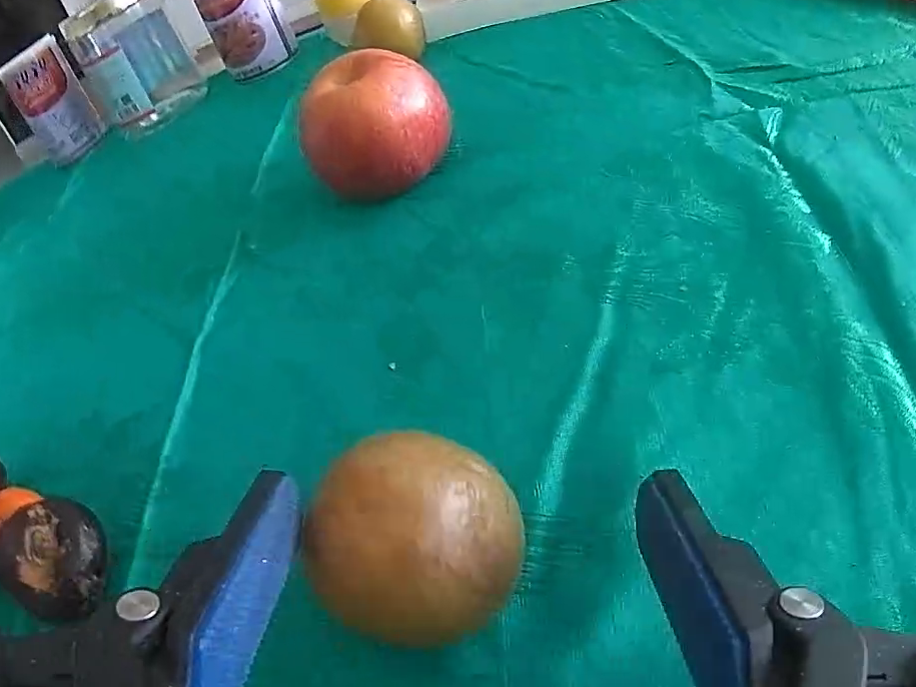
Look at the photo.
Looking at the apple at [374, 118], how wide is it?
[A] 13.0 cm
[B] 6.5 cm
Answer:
B
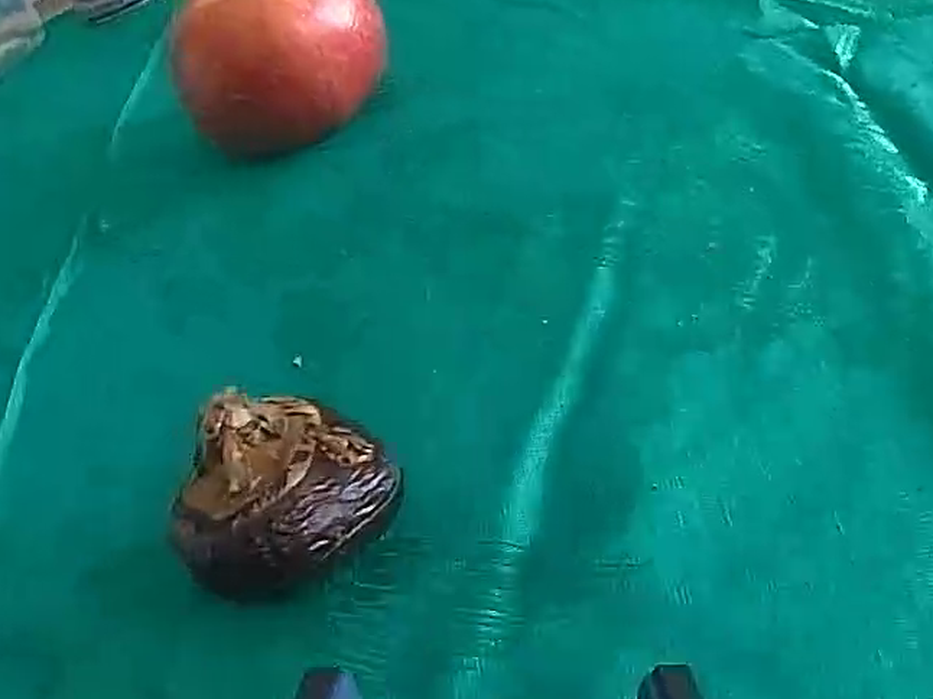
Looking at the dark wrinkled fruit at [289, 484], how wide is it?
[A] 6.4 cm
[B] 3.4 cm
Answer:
B
